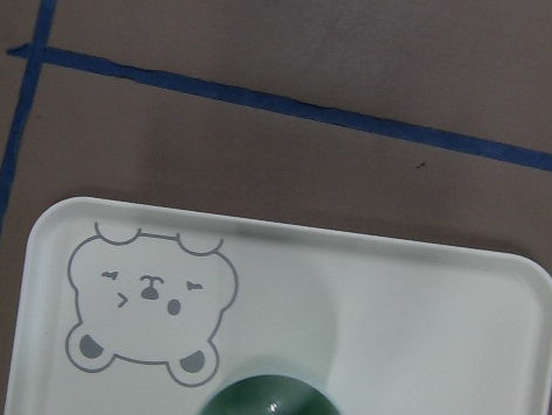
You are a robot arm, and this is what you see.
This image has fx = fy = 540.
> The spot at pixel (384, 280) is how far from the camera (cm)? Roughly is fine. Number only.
32
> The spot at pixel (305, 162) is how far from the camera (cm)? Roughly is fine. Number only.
32
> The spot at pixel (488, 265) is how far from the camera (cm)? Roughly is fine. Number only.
31
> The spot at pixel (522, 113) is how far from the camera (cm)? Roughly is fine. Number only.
32
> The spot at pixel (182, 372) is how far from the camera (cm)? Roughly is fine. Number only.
31
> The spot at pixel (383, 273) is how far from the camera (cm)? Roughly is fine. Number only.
32
